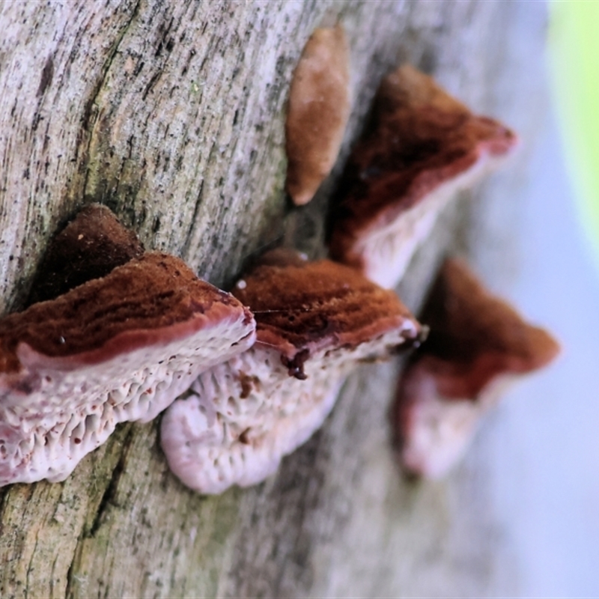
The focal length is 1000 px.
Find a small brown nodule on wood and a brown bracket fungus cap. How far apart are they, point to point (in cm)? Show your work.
Small brown nodule on wood: pixel (317, 112), depth ~ 6.8 cm
Brown bracket fungus cap: pixel (280, 370), depth ~ 6.2 cm
Gap in the image plane ~ 1.7 cm
Depth gap = 6.8 - 6.2 = 0.6 cm
Distance = sqrt(gap in the image plane**2 + depth gap**2) = sqrt(1.7**2 + 0.6**2) = 1.8 cm
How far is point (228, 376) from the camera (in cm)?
6.4
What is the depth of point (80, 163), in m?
0.058
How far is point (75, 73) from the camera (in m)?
0.057
